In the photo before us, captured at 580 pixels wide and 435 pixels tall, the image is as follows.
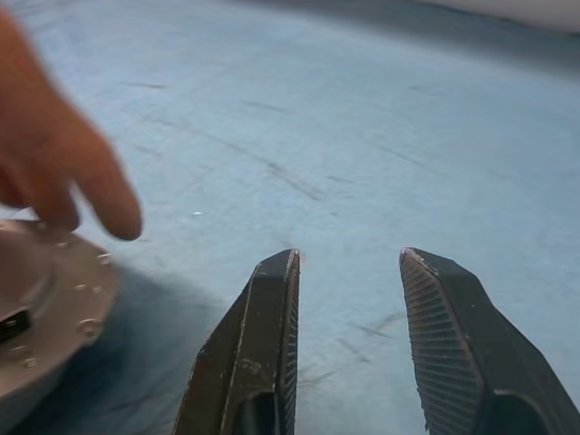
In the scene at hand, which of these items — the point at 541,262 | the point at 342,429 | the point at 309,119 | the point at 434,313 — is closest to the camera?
the point at 434,313

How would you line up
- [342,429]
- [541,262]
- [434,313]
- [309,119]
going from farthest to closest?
[309,119], [541,262], [342,429], [434,313]

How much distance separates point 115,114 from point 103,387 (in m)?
0.221

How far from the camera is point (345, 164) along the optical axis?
26.5 cm

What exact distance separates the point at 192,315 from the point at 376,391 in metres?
0.084

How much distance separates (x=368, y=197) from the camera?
0.242 metres

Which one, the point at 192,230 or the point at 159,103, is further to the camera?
the point at 159,103

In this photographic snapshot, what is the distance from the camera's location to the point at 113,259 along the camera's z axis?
21.2 cm

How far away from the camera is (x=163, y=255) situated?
0.214 m

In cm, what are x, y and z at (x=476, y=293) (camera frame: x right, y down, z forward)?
(3.4, 1.4, 7.6)

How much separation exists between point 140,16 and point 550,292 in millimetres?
488

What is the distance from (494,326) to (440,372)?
0.52 inches

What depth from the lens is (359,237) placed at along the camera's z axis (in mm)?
220

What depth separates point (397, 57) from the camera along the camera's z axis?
0.384m

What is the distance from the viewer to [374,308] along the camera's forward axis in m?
0.187

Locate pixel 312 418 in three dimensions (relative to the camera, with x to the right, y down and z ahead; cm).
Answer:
(0.8, 7.4, 15.4)

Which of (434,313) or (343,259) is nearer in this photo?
(434,313)

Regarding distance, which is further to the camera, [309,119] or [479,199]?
[309,119]

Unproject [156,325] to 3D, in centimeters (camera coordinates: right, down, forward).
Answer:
(-5.8, 4.7, 18.4)

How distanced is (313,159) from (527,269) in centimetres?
13.7

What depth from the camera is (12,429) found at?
0.151 m

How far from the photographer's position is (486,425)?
0.199 feet

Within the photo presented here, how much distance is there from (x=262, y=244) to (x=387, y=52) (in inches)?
10.32
